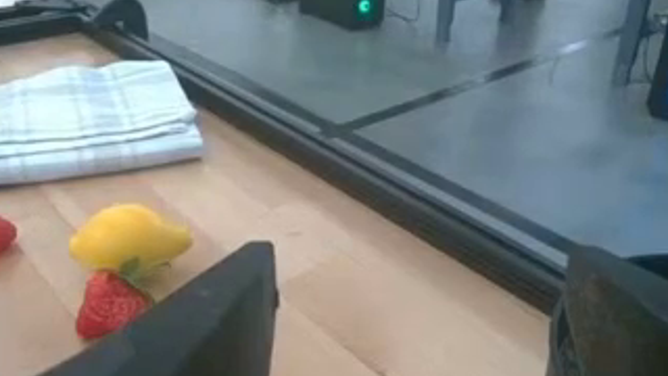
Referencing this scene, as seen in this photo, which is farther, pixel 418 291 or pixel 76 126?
pixel 76 126

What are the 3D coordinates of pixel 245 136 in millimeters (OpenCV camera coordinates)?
(-70, -41, 537)

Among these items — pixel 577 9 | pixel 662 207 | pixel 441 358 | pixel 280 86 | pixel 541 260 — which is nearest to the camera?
pixel 441 358

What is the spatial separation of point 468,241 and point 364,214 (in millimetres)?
77

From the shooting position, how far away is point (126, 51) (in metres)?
0.69

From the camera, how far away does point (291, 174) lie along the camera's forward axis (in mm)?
488

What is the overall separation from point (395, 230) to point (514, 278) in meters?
0.09

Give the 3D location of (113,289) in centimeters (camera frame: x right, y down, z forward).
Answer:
(-10.6, 4.9, 32.9)

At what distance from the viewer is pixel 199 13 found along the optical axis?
3708mm

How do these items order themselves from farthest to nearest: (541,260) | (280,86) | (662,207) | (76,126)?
(280,86), (662,207), (76,126), (541,260)

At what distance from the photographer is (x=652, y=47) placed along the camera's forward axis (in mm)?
3132

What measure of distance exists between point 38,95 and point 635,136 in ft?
7.84

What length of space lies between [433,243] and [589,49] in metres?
3.34

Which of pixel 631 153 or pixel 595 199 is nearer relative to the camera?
pixel 595 199

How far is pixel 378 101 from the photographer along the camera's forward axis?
2.73 meters

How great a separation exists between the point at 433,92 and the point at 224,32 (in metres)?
1.24

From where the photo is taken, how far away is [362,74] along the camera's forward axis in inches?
117.66

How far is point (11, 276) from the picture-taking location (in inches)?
14.80

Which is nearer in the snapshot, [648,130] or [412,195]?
[412,195]

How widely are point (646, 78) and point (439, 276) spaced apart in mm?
3060

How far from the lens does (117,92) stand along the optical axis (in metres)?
0.55

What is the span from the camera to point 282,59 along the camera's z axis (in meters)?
3.12

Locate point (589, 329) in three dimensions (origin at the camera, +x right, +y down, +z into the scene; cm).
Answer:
(3.6, 2.0, 9.5)
